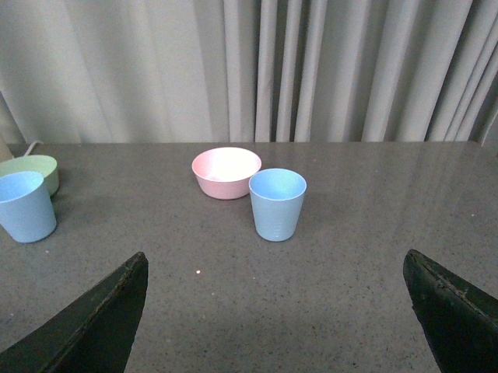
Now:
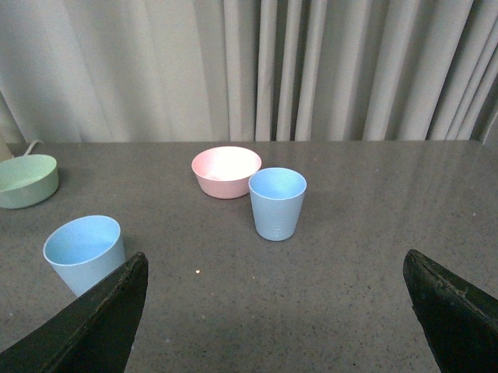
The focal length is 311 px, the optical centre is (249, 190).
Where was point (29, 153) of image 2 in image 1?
[29, 154]
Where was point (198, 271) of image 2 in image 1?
[198, 271]
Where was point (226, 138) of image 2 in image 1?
[225, 139]
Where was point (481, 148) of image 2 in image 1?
[479, 149]
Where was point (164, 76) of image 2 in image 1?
[164, 77]
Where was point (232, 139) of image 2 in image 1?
[231, 140]
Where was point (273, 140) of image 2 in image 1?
[273, 141]
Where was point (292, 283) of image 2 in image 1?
[292, 283]
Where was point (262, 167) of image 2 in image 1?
[262, 168]
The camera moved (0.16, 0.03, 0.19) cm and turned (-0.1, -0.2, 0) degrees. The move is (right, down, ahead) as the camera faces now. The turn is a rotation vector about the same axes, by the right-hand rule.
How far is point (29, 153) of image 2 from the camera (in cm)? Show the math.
In image 1: (29, 154)
Lens distortion: small
Without the rotation = (29, 154) rotated by (0.1, 0.2, 0) degrees = (31, 154)
Parallax in x = 31 - 29 = 2 px, too small to triangulate
Estimated depth ≈ 66.4 cm
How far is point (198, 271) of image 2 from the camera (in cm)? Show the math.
In image 1: (198, 271)
Lens distortion: small
Without the rotation = (198, 271) rotated by (0.1, 0.2, 0) degrees = (199, 270)
Parallax in x = 199 - 198 = 1 px, too small to triangulate
Estimated depth ≈ 38.9 cm
